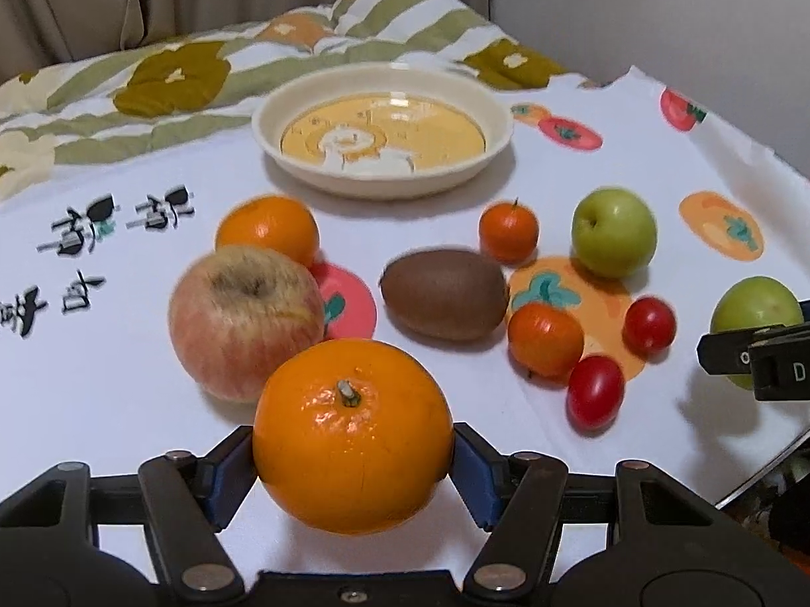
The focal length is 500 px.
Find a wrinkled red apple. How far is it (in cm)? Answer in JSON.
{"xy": [245, 307], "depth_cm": 19.5}
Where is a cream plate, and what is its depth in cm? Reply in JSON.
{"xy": [359, 130], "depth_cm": 38.5}
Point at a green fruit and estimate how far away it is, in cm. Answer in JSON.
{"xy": [612, 229], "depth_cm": 25.0}
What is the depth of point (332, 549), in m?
0.189
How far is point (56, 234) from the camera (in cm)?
33.5
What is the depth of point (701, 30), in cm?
64.8
